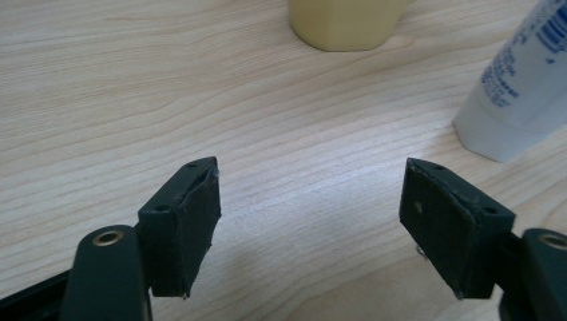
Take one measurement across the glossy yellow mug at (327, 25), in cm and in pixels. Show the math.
Actual size: about 6.5 cm
Edge pixels: (290, 25), (395, 25)
Apparent size = 395 - 290 = 105 px
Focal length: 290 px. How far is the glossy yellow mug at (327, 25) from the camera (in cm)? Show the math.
Distance = focal length * actual size / apparent size = 290 * 6.5 / 105 = 18.0 cm
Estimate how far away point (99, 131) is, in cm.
15.1
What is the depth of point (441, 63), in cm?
18.2
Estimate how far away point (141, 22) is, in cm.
20.2
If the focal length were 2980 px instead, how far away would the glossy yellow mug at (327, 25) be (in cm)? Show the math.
Distance = focal length * actual size / apparent size = 2980 * 6.5 / 105 = 184.5 cm
